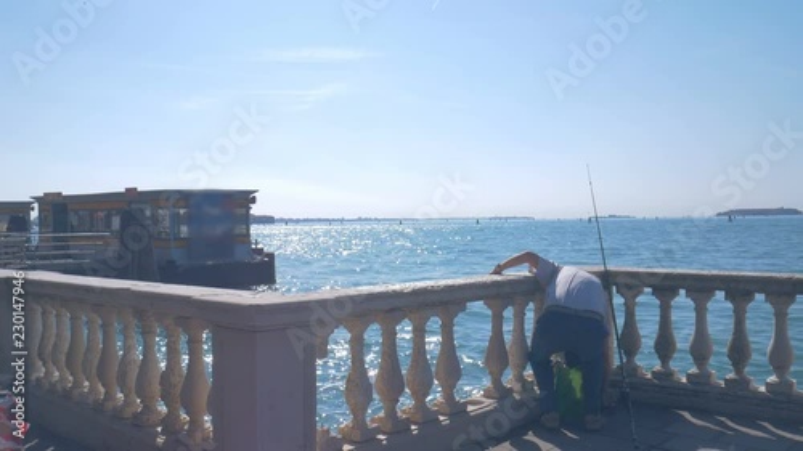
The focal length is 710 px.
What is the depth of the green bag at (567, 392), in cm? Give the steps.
Edges: (567, 366), (571, 423)
Real size ≈ 39.7 cm
Apparent size = √((571 − 567)² + (423 − 366)²) = 57 px
Depth = focal length × real size ÷ apparent size = 710 × 39.7 ÷ 57 = 494.5 cm
